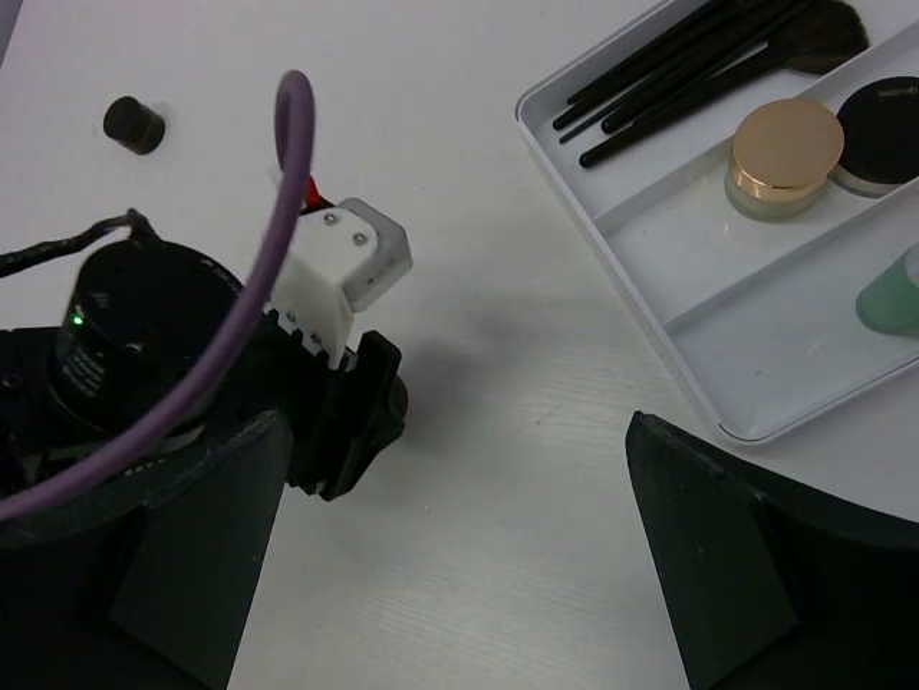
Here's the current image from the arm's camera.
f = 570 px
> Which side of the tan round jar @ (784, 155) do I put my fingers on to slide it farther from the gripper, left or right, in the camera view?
left
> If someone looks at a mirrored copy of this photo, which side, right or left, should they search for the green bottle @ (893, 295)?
left
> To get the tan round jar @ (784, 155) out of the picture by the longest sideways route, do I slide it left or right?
left
